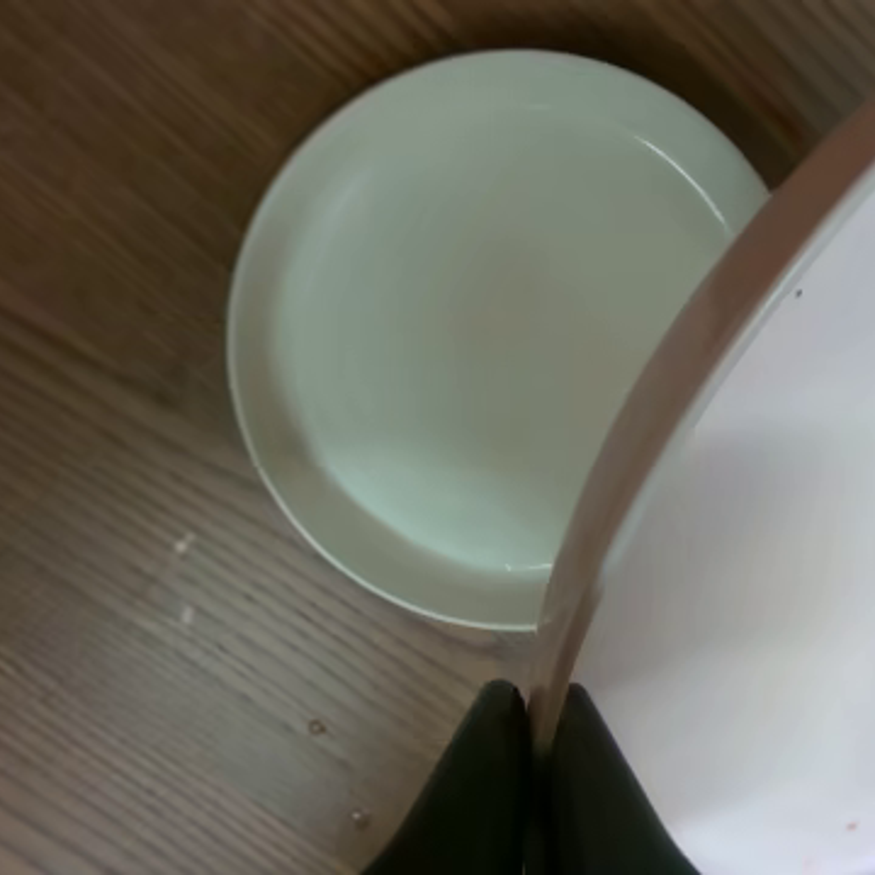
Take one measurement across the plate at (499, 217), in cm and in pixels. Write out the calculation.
True size: about 18.4 cm
Opposite edges: (324, 550), (588, 60)
Apparent size = sqrt((588 - 324)^2 + (550 - 60)^2) = 557 px
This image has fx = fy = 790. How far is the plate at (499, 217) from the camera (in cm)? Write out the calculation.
Distance = focal length * true size / apparent size = 790 * 18.4 / 557 = 26.1 cm
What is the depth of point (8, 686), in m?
0.298
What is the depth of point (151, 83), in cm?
25.0
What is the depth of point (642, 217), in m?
0.269
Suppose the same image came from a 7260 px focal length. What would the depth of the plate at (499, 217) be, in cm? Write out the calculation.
Distance = focal length * true size / apparent size = 7260 * 18.4 / 557 = 239.8 cm
